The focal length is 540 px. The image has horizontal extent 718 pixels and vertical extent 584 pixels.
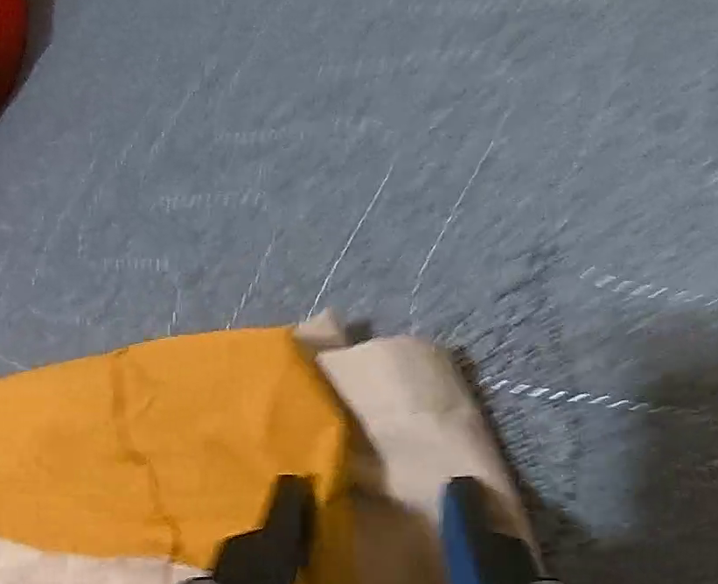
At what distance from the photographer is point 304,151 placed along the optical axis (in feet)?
0.611

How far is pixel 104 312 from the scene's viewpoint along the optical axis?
0.683 feet

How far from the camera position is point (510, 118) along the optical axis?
0.155 meters

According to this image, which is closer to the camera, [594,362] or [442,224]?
[594,362]

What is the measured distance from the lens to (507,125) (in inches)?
6.08

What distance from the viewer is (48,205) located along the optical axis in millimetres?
275

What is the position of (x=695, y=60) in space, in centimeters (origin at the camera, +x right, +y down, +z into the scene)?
(10.5, -7.6, 13.4)

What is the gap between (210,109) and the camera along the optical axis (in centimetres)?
22.9

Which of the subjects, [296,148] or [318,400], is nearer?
[318,400]

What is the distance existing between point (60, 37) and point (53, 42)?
0.050ft

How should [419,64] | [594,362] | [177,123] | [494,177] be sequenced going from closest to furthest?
[594,362] < [494,177] < [419,64] < [177,123]

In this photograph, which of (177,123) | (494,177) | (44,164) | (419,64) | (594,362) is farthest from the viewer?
(44,164)

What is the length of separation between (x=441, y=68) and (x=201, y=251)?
4.23 inches

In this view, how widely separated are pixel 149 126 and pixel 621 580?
268mm

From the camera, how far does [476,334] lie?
13.5cm

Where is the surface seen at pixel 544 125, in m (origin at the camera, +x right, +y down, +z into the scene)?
(0.055, -0.051, 0.149)

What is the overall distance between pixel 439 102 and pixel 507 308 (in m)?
0.077

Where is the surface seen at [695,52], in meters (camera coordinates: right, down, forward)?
(0.106, -0.080, 0.135)

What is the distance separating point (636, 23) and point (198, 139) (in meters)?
0.180

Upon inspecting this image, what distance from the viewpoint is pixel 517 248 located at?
0.454ft

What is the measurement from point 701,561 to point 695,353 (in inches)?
1.92

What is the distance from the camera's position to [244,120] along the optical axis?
212mm

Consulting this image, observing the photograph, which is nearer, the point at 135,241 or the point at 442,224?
the point at 442,224
